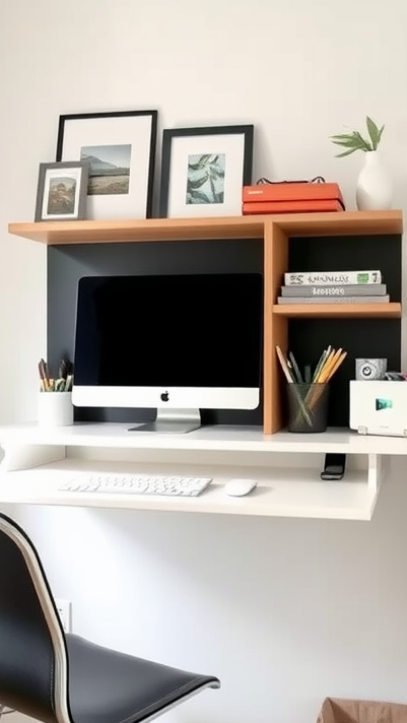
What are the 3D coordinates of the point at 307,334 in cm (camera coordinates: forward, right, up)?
(226, 26, 7)

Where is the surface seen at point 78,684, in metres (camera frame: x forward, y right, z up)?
(1.79, -0.26, -0.67)

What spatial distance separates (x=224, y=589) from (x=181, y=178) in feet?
3.54

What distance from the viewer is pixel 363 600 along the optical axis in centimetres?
222

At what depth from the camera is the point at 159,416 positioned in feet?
7.38

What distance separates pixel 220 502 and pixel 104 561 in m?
0.73

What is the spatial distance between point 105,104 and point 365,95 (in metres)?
0.69

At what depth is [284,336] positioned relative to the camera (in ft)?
7.22

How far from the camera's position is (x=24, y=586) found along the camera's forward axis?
5.09 feet

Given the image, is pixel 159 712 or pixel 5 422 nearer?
pixel 159 712

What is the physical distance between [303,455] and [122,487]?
0.57m

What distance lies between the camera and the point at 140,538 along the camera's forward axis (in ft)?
7.76

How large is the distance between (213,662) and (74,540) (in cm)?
50

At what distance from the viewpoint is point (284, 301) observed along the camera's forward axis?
6.74 feet

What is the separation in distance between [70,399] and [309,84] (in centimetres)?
100

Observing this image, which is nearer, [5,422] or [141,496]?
[141,496]

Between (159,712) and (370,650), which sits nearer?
(159,712)

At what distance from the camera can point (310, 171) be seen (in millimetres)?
2282

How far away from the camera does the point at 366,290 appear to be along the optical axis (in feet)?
6.64

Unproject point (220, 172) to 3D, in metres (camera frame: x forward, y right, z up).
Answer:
(2.31, 0.04, 0.48)

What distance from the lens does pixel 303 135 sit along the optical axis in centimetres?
229
